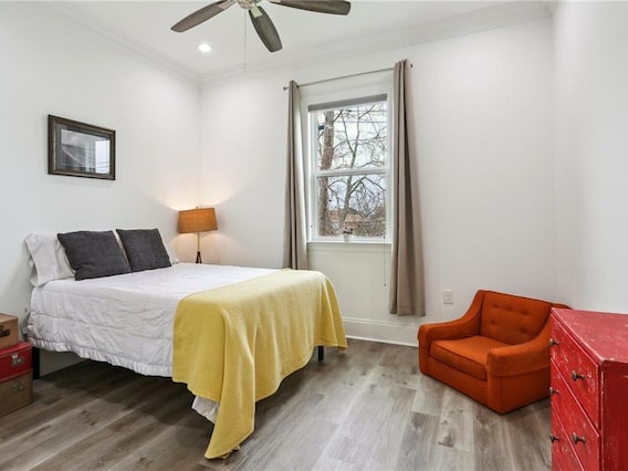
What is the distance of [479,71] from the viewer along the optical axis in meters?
3.04

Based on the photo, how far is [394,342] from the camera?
11.0ft

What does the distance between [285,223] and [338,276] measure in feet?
2.60

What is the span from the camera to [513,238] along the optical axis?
2.95m

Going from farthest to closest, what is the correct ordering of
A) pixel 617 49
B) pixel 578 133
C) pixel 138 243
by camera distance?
pixel 138 243 → pixel 578 133 → pixel 617 49

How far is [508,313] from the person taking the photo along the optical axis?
2.63m

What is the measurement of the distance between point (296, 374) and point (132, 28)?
3.40 metres

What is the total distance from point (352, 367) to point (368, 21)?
3.02 metres

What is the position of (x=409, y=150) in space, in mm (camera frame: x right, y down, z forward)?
(874, -775, 3166)

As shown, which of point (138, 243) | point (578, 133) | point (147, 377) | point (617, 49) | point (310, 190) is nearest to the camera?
point (617, 49)

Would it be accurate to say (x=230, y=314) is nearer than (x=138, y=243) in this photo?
Yes

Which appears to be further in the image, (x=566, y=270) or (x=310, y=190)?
(x=310, y=190)

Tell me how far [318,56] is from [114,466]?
3.72 meters

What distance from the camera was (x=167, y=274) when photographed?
2.89m

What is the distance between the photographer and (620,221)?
164 centimetres

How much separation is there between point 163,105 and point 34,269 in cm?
213

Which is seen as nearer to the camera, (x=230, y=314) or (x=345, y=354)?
(x=230, y=314)

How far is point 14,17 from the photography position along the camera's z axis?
2.54m

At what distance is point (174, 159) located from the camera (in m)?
3.95

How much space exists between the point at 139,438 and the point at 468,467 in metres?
1.70

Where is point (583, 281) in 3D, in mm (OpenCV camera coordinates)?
(1697, 290, 2191)

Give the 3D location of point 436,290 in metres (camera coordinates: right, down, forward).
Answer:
(1.13, 0.51, 3.20)

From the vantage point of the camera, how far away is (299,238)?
361 centimetres
